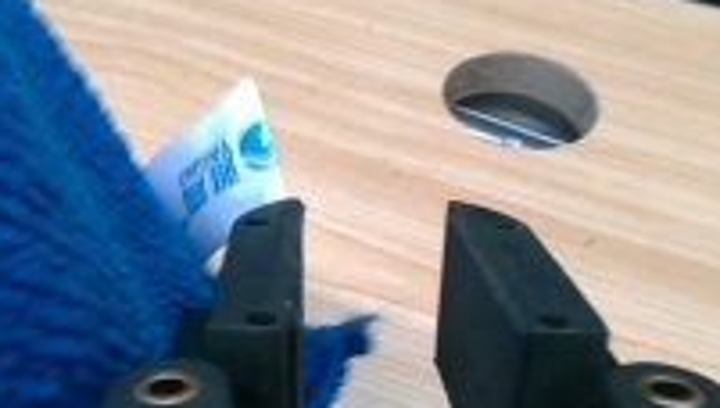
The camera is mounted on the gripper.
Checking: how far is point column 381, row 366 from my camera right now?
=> 184mm
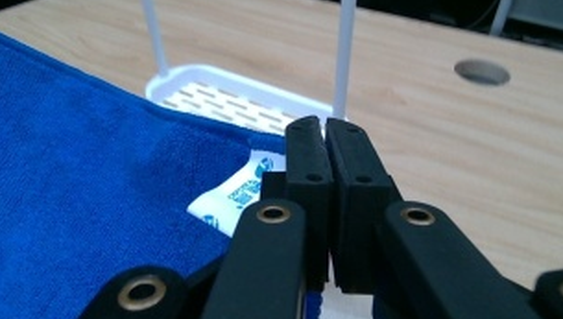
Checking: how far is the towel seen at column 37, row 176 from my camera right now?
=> 171mm
